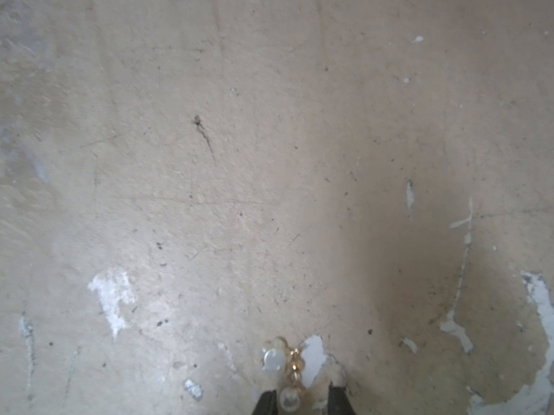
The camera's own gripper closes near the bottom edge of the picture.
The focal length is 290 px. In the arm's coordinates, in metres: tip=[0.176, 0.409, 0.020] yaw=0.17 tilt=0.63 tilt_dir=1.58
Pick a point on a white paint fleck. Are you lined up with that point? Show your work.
White paint fleck: at (314, 357)
Spot straight below the gripper: (299, 397)
Error right in the picture ≈ 0.005 m
Error up in the picture ≈ 0.013 m
Picture right, in the arm's axes = (cos(yaw), sin(yaw)) = (cos(0.17), sin(0.17)) = (0.986, 0.169)
Picture up, in the arm's axes = (-sin(yaw), cos(yaw)) = (-0.169, 0.986)
Move = error right × picture right + error up × picture up = 0.005 × (0.986, 0.169) + 0.013 × (-0.169, 0.986) = (0.003, 0.014) m
Goal = tip + move = (0.176, 0.409) + (0.003, 0.014) = (0.179, 0.423) m
Length of the move = √(0.003² + 0.014²) = 0.014 m
Lined up (within 0.02 m)? 0.014 < 0.02, so yes
